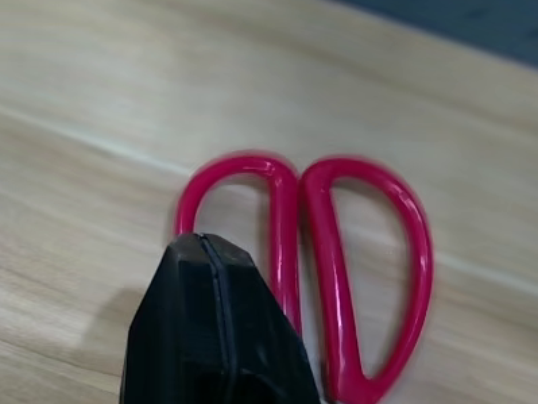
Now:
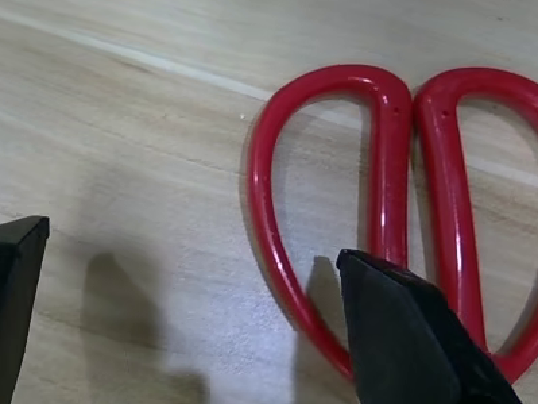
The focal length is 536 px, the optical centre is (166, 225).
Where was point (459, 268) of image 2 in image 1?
[337, 307]
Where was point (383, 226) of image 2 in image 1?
[279, 275]
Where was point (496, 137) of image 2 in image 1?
[367, 212]
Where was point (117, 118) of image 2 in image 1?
[84, 191]
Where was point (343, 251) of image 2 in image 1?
moved
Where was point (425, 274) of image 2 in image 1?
[316, 313]
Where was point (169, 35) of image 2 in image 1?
[126, 130]
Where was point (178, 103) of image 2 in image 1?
[132, 181]
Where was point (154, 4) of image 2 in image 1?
[115, 107]
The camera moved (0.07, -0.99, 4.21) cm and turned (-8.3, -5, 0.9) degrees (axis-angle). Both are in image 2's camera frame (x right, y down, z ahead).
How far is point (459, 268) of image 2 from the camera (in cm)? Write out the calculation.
Match in image 1: (337, 307)
Lens distortion: small
Corrected for the turn = (337, 307) rotated by (8.3, 5, -0.9) degrees = (389, 227)
Disparity in x = 389 − 459 = -70 px
Pixels from centre = 389 − 166 = 223 px
Depth = (focal length × move right − pixels from centre × move ahead) / disparity = (536 × 0.07 − 223 × 4.21) / (-70) = (37.52 − 938.83) / (-70) = -901.31 / (-70) = 12.9 cm
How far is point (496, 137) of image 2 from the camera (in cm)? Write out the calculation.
Match in image 1: (367, 212)
Lens distortion: small
Corrected for the turn = (367, 212) rotated by (8.3, 5, -0.9) degrees = (425, 128)
Disparity in x = 425 − 496 = -71 px
Pixels from centre = 425 − 166 = 259 px
Depth = (focal length × move right − pixels from centre × move ahead) / disparity = (536 × 0.07 − 259 × 4.21) / (-71) = (37.52 − 1090.39) / (-71) = -1052.87 / (-71) = 14.8 cm
